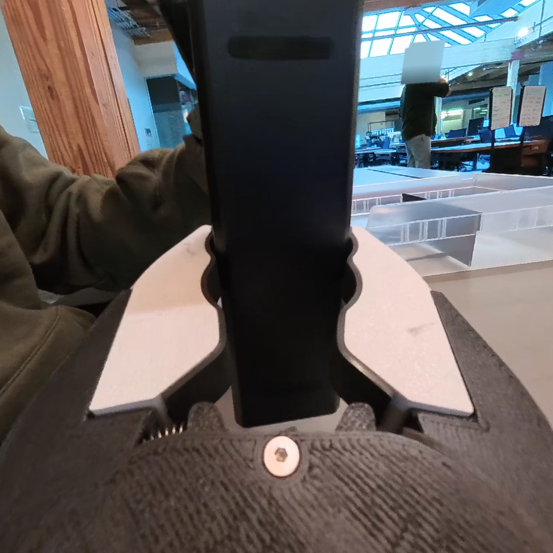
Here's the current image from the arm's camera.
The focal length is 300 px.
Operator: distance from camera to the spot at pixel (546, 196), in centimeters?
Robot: The camera sees the spot at pixel (546, 196) at a depth of 34.4 cm.
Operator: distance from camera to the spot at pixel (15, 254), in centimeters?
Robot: The camera sees the spot at pixel (15, 254) at a depth of 26.7 cm.
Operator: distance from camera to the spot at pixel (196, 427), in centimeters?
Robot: The camera sees the spot at pixel (196, 427) at a depth of 6.1 cm.
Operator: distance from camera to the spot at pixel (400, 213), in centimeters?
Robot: The camera sees the spot at pixel (400, 213) at a depth of 34.2 cm.
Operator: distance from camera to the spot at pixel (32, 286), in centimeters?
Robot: The camera sees the spot at pixel (32, 286) at a depth of 28.5 cm.
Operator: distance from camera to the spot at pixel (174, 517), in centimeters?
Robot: The camera sees the spot at pixel (174, 517) at a depth of 4.8 cm.
